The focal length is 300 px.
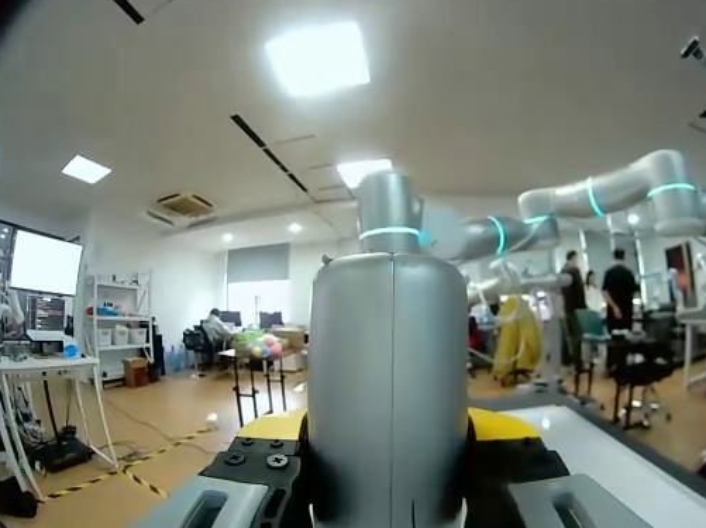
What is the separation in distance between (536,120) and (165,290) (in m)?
5.73

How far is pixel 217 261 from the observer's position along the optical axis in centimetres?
565.9

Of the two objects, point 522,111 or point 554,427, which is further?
point 522,111

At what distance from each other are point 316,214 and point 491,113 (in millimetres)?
2939

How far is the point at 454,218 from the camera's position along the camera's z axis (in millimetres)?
523

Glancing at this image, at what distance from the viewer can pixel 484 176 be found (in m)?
3.34

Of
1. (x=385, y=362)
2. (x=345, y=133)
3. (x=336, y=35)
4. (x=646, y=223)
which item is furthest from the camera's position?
(x=646, y=223)

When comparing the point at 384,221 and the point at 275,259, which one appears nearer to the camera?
the point at 384,221

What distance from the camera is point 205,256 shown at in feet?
17.67

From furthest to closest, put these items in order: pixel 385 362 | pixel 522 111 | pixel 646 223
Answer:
pixel 646 223
pixel 522 111
pixel 385 362

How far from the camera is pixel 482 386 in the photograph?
3.27 m

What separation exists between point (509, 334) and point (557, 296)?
5.129 feet

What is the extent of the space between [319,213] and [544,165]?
3.19 meters

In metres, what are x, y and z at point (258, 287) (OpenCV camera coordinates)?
(-1.779, 0.427, 5.403)

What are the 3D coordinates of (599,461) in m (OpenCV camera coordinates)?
(0.347, 0.285, 0.246)

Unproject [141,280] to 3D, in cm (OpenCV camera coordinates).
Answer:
(-353.0, 20.5, 404.0)

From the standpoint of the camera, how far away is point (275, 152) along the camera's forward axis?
2.85 meters

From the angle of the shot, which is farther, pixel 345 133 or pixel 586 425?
pixel 345 133

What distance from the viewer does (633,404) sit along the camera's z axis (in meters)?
1.43

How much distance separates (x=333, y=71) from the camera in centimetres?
169.3

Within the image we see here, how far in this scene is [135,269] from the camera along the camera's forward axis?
156.10 inches

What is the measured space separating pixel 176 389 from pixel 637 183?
15.207 feet

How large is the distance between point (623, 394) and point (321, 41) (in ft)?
11.84
